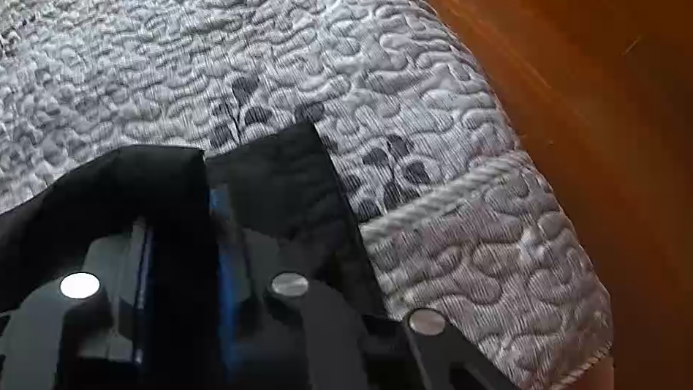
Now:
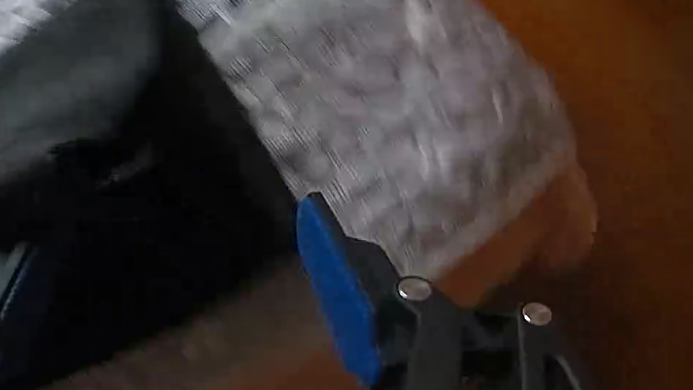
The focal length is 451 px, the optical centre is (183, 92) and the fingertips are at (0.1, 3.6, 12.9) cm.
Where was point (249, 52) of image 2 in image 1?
[394, 244]
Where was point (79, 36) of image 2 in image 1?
[246, 178]
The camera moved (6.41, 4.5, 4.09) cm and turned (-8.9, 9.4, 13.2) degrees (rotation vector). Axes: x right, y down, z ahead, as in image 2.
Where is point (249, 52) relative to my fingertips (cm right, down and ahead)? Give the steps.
Same point in image 1: (394, 244)
Lens distortion: too large to triangulate
Estimated depth ≈ 22.7 cm
Right of the camera = (x - centre x) × depth / focal length = (249 - 183) × 22.7 / 451 = 3.3 cm
Down from the camera = (y - centre y) × depth / focal length = (52 - 92) × 22.7 / 451 = -2.0 cm
Offset = (right, down, depth) - fingertips = (3.3, -2.0, 22.7) - (0.1, 3.6, 12.9) = (3.2, -5.6, 9.8) cm
If I closed now, would that point be between the fingertips? no
